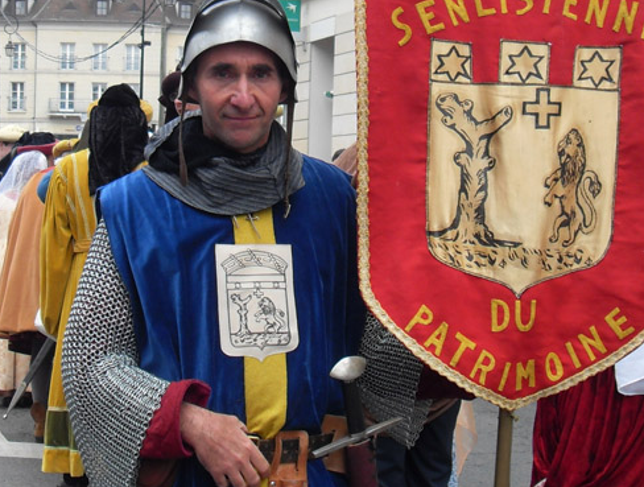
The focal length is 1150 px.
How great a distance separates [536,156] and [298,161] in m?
0.50

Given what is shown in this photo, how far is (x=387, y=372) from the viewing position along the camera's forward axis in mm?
2423

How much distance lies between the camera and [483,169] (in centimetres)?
227

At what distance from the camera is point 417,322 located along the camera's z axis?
2215 millimetres

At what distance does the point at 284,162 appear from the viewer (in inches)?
93.6

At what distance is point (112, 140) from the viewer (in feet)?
18.1

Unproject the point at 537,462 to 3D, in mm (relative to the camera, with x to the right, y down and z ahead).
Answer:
(875, 889, 4691)

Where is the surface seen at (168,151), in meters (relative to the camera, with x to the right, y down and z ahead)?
(-0.32, -0.19, 2.40)

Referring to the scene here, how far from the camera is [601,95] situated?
228 cm

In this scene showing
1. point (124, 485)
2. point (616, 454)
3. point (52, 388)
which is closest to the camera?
point (124, 485)

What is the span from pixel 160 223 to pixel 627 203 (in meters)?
0.93

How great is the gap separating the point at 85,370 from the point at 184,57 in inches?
27.1

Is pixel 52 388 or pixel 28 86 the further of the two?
pixel 28 86

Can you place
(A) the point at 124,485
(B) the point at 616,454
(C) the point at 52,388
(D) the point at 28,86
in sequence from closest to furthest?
(A) the point at 124,485
(B) the point at 616,454
(C) the point at 52,388
(D) the point at 28,86

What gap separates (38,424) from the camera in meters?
7.11

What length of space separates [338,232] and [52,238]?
3.43m

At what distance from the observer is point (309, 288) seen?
234cm

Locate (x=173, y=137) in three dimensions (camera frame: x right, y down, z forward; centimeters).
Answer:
(-31, -22, 241)

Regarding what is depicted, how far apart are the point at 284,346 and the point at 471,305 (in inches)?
14.9

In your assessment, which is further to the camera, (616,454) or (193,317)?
(616,454)

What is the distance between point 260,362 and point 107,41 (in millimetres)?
78571

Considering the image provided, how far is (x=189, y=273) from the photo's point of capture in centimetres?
226
